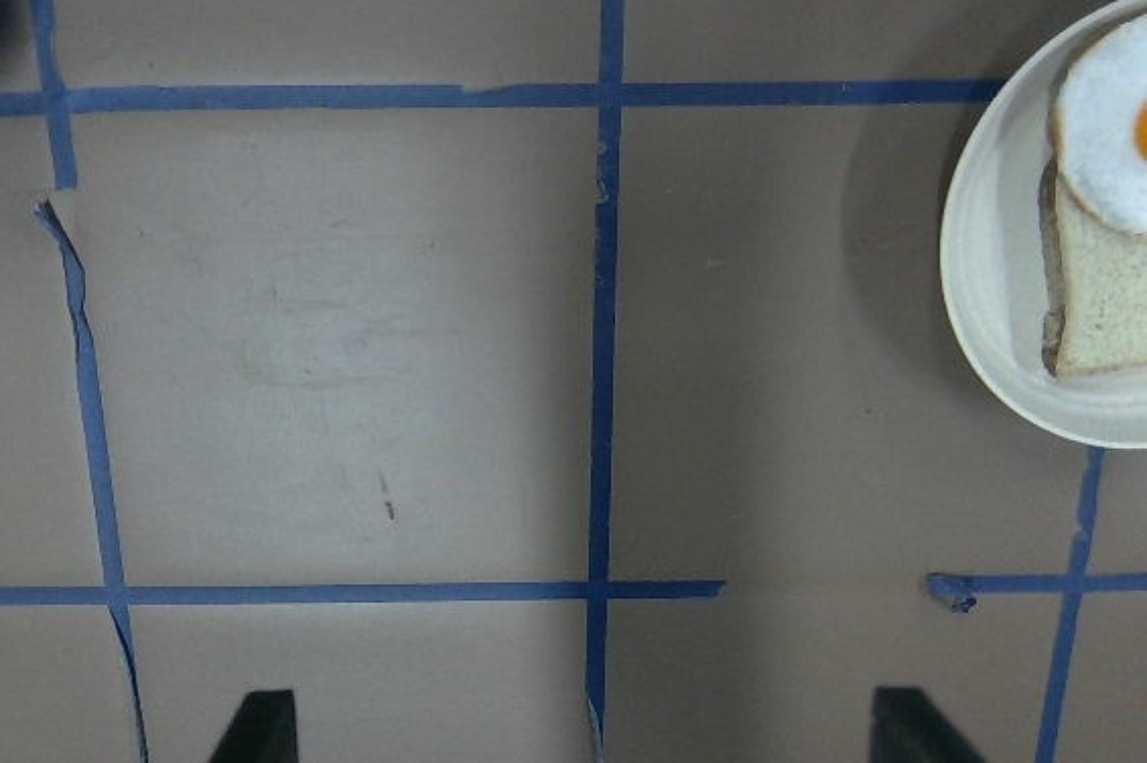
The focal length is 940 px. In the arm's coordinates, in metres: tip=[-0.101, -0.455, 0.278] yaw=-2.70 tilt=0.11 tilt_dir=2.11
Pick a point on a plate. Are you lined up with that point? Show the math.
Plate: pixel (991, 250)
Where the gripper would land: (525, 363)
Gap right in the image: about 0.206 m
Gap up in the image: about 0.048 m
Image right, in the arm's axes = (cos(yaw), sin(yaw)) = (cos(-2.70), sin(-2.70)) = (-0.904, -0.427)
Image up, in the arm's axes = (-sin(yaw), cos(yaw)) = (0.427, -0.904)
Move = gap right * image right + gap up * image up = 0.206 * (-0.904, -0.427) + 0.048 * (0.427, -0.904) = (-0.166, -0.131) m
Goal = tip + move = (-0.101, -0.455) + (-0.166, -0.131) = (-0.267, -0.586) m
Distance to move = sqrt((-0.166)^2 + (-0.131)^2) = 0.211 m
Lined up (within 0.02 m)? 0.211 >= 0.02, so no
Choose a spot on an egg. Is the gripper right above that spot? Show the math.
Egg: pixel (1099, 112)
Where the gripper would land: (525, 363)
Gap right in the image: about 0.236 m
Gap up in the image: about 0.105 m
Image right, in the arm's axes = (cos(yaw), sin(yaw)) = (cos(-2.70), sin(-2.70)) = (-0.904, -0.427)
Image up, in the arm's axes = (-sin(yaw), cos(yaw)) = (0.427, -0.904)
Move = gap right * image right + gap up * image up = 0.236 * (-0.904, -0.427) + 0.105 * (0.427, -0.904) = (-0.169, -0.196) m
Goal = tip + move = (-0.101, -0.455) + (-0.169, -0.196) = (-0.270, -0.651) m
Distance to move = sqrt((-0.169)^2 + (-0.196)^2) = 0.259 m
Lined up (within 0.02 m)? 0.259 >= 0.02, so no
